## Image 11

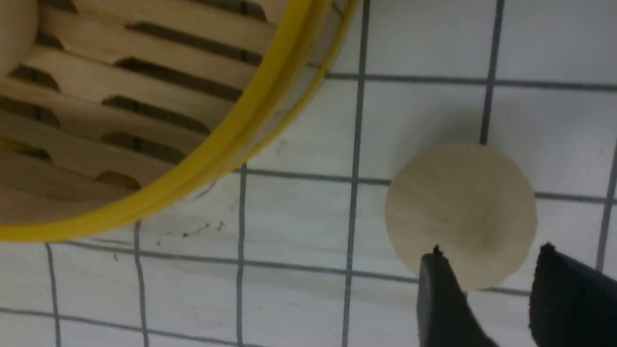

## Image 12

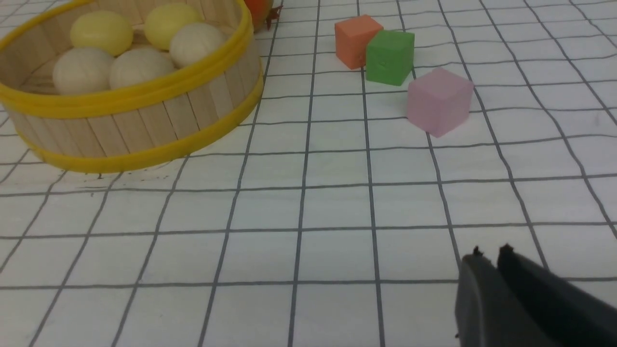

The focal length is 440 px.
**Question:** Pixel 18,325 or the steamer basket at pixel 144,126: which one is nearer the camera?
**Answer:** Pixel 18,325 is closest.

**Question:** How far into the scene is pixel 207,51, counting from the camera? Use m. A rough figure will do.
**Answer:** Somewhere near 0.36 m.

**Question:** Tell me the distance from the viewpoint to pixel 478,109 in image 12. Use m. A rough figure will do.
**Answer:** About 0.37 m.

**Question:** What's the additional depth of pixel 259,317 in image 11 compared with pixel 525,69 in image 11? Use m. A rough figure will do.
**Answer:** Around 0.05 m deeper.

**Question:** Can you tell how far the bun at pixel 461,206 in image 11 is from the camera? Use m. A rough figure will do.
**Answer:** I'd say 0.15 m.

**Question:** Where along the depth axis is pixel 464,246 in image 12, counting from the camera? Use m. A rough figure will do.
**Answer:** Around 0.27 m.

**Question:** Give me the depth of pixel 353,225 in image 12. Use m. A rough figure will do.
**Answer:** 0.28 m or so.

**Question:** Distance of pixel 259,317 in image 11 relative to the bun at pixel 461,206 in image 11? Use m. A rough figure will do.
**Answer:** I get 0.11 m.

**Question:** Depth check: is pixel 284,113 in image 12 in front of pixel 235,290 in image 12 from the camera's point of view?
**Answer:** No.

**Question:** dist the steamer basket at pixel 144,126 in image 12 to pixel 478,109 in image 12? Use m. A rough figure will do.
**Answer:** Roughly 0.27 m in a straight line.

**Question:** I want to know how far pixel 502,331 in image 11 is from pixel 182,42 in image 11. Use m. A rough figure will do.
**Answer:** About 0.17 m.

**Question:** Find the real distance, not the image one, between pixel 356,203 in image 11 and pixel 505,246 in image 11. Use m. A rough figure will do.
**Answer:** Estimated: 0.06 m.

